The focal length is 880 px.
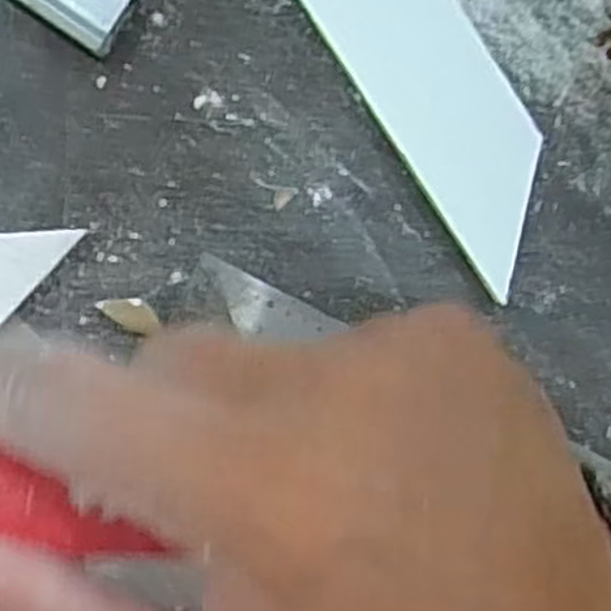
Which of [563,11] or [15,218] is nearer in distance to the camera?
[15,218]

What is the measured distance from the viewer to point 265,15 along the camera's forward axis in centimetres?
49.8

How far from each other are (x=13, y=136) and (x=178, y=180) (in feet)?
0.306

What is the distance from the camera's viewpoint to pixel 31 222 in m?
0.483

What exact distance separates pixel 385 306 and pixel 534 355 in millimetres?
99

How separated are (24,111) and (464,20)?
252 mm

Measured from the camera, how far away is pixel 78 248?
48.7cm

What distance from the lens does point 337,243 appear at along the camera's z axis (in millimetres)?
511

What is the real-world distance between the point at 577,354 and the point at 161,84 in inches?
11.59

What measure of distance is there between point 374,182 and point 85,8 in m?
0.183

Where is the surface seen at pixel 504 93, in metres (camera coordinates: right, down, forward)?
(0.112, -0.120, 0.513)

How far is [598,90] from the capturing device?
53.4 centimetres

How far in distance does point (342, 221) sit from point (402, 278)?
0.049m

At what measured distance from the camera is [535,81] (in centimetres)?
52.8

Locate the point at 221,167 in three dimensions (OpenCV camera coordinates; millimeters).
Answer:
(-48, -77, 497)

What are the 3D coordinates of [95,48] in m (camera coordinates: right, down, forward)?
(-0.112, -0.136, 0.466)

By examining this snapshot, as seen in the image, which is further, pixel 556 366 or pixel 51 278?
pixel 556 366

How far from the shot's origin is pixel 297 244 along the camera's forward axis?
0.508m

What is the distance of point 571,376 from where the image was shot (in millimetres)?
544

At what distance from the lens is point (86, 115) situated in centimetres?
48.3
